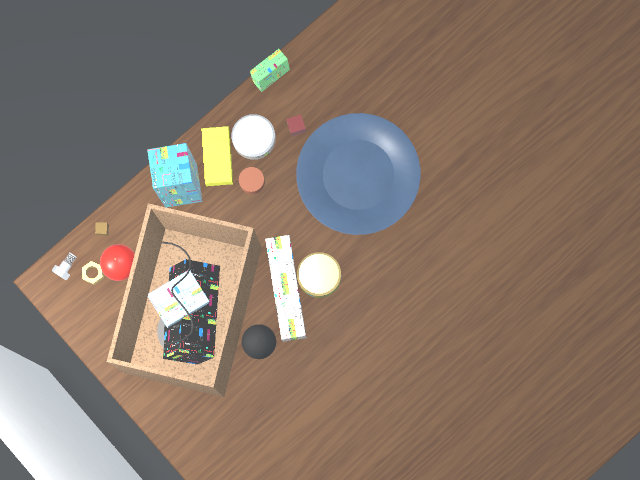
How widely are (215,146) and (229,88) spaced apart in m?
1.045

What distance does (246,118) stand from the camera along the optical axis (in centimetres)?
348.7

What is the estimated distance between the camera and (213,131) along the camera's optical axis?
3490mm

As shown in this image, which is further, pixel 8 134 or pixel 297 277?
pixel 8 134

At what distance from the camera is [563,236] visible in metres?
3.461

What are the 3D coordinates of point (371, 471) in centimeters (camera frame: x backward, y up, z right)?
(-339.8, -44.1, 9.8)

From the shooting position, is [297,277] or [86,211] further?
[86,211]

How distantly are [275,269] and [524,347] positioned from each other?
1.645 feet

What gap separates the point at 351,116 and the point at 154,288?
0.512m

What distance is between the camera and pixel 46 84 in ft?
14.860

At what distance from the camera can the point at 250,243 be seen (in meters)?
3.271

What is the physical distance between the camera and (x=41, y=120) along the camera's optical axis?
14.810ft

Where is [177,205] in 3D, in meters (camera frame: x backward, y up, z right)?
(-3.496, 0.068, -0.279)

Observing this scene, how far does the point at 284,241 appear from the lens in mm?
3439

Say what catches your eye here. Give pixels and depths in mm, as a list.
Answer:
- box (285, 288): 3423 mm

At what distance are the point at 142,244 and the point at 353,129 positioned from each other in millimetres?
506

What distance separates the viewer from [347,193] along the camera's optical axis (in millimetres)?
3486
